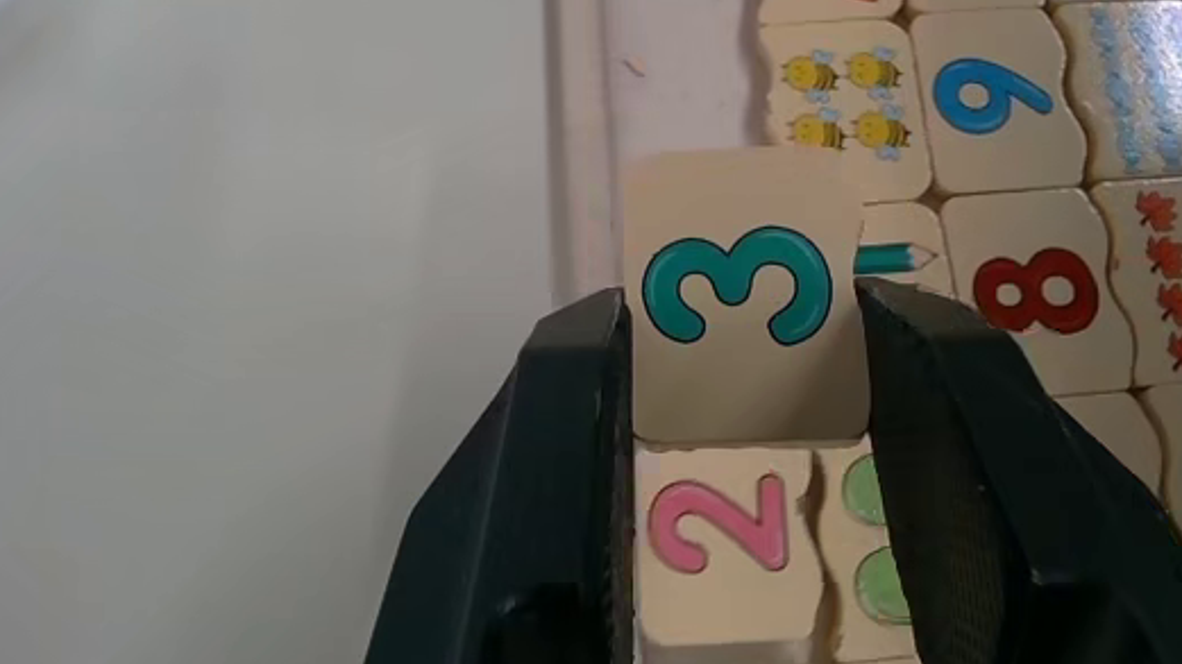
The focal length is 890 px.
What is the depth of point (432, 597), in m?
0.061
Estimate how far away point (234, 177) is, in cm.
16.4
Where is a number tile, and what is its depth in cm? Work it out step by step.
Position in the image: (1006, 130)
Opposite edges: (927, 111), (1063, 90)
Apparent size = √((1063 - 927)² + (111 - 90)²) = 138 px
Real size ≈ 2.6 cm
Distance from the camera = focal length · real size / apparent size = 890 · 2.6 / 138 = 16.8 cm
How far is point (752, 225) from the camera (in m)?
0.101
